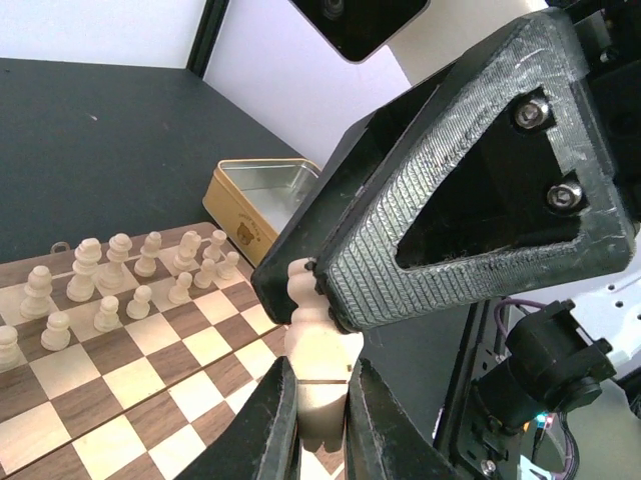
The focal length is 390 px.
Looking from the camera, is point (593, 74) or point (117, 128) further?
point (117, 128)

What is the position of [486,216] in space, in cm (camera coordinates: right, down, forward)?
(5.1, -0.8, 12.3)

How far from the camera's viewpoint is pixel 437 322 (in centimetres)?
54.2

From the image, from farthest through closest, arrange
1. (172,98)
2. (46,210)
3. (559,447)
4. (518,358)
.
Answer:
1. (172,98)
2. (559,447)
3. (518,358)
4. (46,210)

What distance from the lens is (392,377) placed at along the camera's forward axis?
0.419 meters

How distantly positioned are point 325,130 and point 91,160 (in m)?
0.431

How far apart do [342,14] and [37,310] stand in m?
0.265

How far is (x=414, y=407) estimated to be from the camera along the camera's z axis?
0.402 metres

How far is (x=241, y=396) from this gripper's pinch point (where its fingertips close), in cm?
22.3

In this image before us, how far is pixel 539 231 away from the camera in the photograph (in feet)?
0.327

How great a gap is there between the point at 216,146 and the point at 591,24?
572mm

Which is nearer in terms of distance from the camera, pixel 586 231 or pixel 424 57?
pixel 586 231

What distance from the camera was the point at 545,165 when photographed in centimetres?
9.3

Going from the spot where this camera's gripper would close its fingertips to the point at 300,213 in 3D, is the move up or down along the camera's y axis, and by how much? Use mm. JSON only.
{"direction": "up", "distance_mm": 41}

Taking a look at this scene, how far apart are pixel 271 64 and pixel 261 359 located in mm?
629

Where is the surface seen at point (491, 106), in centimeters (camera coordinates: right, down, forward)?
(3.6, -2.9, 8.4)

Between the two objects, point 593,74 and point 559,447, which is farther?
point 559,447

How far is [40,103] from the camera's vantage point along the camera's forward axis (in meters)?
0.480

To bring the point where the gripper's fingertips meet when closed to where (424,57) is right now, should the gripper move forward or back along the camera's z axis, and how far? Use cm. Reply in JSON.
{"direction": "forward", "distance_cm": 3.8}

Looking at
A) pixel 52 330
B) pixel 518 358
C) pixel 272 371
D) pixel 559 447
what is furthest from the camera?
pixel 559 447

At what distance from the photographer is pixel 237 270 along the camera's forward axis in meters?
0.391

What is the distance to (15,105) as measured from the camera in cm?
45.4

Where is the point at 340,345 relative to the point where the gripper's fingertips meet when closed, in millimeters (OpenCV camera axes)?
(3, -12, -14)

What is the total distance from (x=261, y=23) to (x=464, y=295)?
809 mm

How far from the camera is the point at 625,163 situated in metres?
0.098

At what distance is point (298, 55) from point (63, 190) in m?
0.507

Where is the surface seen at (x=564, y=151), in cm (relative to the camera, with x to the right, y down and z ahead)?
(5.7, -2.1, 9.1)
